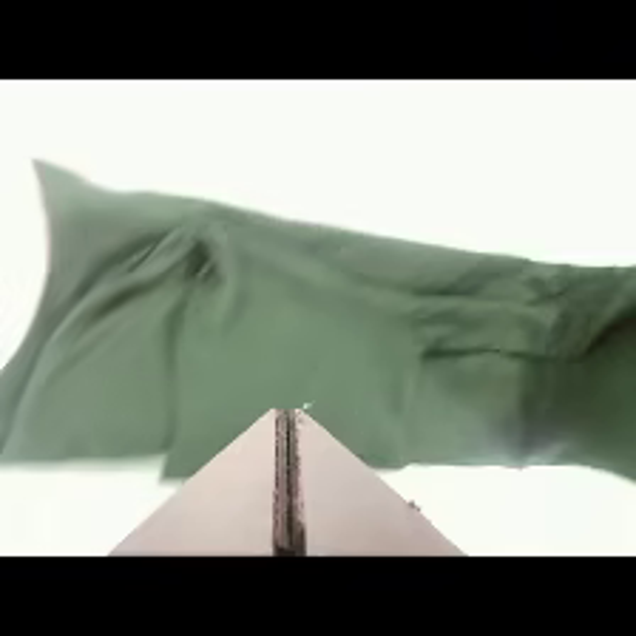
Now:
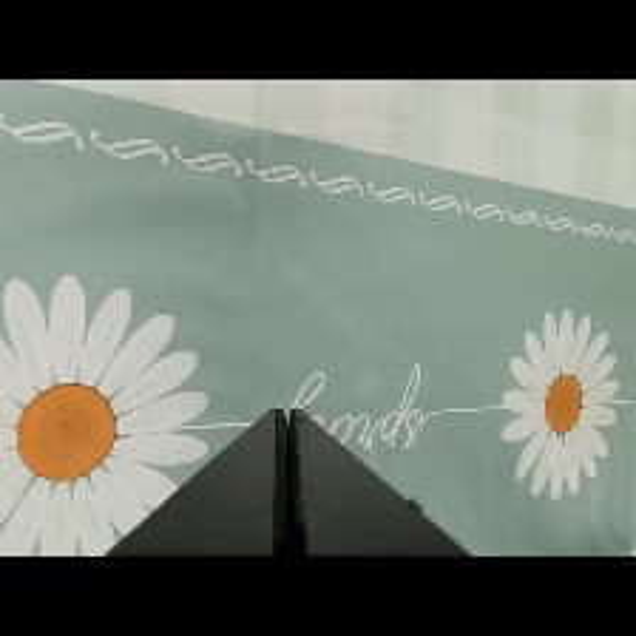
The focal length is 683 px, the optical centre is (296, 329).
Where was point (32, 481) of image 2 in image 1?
out of view
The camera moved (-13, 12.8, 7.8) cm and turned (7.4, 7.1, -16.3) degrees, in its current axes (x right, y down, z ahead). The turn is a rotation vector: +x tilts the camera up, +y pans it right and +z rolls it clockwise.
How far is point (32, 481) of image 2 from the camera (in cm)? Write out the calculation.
Match in image 1: out of view, so can't triangulate
Estimated depth ≈ 25.7 cm
